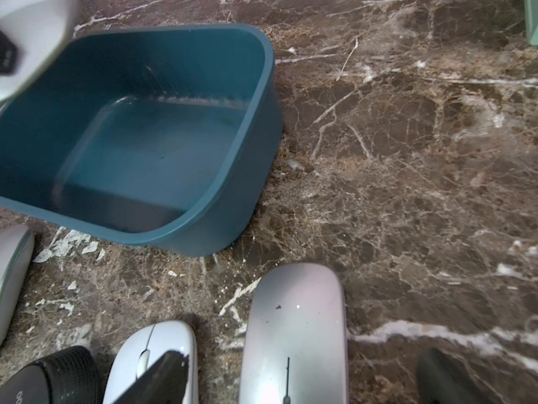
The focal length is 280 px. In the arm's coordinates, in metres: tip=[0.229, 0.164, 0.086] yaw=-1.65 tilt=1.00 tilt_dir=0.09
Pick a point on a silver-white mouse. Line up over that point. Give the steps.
Silver-white mouse: at (293, 382)
Spot straight below the gripper: (326, 370)
Error right in the picture ~ -0.017 m
Error up in the picture ~ -0.005 m
Picture right, in the arm's axes = (cos(yaw), sin(yaw)) = (cos(-1.65), sin(-1.65)) = (-0.079, -0.997)
Picture up, in the arm's axes = (-sin(yaw), cos(yaw)) = (0.997, -0.079)
Move = error right * picture right + error up * picture up = -0.017 * (-0.079, -0.997) + (-0.005) * (0.997, -0.079) = (-0.004, 0.017) m
New position = tip + move = (0.229, 0.164) + (-0.004, 0.017) = (0.225, 0.181) m
Distance to move = sqrt((-0.004)**2 + 0.017**2) = 0.017 m
Lined up already (within 0.02 m)? 0.017 < 0.02, so yes
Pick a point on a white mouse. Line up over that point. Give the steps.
White mouse: at (171, 335)
Spot straight below the gripper: (326, 370)
Error right in the picture ~ -0.098 m
Error up in the picture ~ 0.017 m
Picture right, in the arm's axes = (cos(yaw), sin(yaw)) = (cos(-1.65), sin(-1.65)) = (-0.079, -0.997)
Picture up, in the arm's axes = (-sin(yaw), cos(yaw)) = (0.997, -0.079)
Move = error right * picture right + error up * picture up = -0.098 * (-0.079, -0.997) + 0.017 * (0.997, -0.079) = (0.025, 0.096) m
New position = tip + move = (0.229, 0.164) + (0.025, 0.096) = (0.254, 0.260) m
Distance to move = sqrt(0.025**2 + 0.096**2) = 0.099 m
Lined up already (within 0.02 m)? 0.099 >= 0.02, so no
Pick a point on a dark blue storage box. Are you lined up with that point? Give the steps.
Dark blue storage box: at (129, 151)
Spot straight below the gripper: (326, 370)
Error right in the picture ~ -0.193 m
Error up in the picture ~ 0.176 m
Picture right, in the arm's axes = (cos(yaw), sin(yaw)) = (cos(-1.65), sin(-1.65)) = (-0.079, -0.997)
Picture up, in the arm's axes = (-sin(yaw), cos(yaw)) = (0.997, -0.079)
Move = error right * picture right + error up * picture up = -0.193 * (-0.079, -0.997) + 0.176 * (0.997, -0.079) = (0.191, 0.179) m
New position = tip + move = (0.229, 0.164) + (0.191, 0.179) = (0.420, 0.343) m
Distance to move = sqrt(0.191**2 + 0.179**2) = 0.262 m
Lined up (within 0.02 m)? 0.262 >= 0.02, so no
